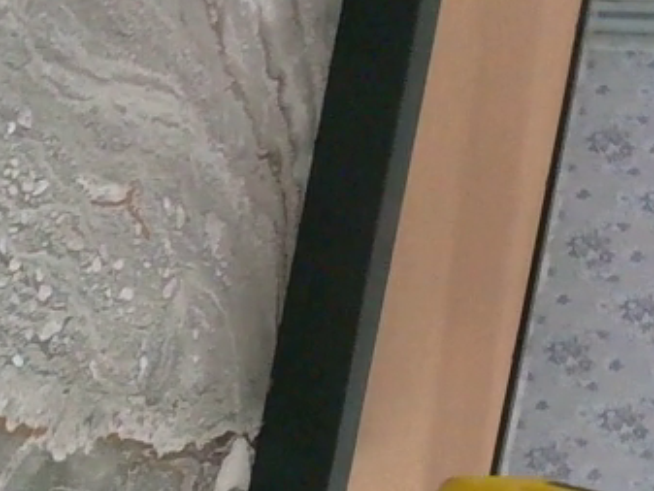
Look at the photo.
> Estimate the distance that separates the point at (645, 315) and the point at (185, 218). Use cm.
71.0
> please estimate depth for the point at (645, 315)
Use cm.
78.7
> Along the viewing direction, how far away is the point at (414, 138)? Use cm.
24.3
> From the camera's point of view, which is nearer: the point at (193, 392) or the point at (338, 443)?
point at (193, 392)
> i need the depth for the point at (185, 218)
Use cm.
18.1
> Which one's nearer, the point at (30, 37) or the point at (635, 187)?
point at (30, 37)
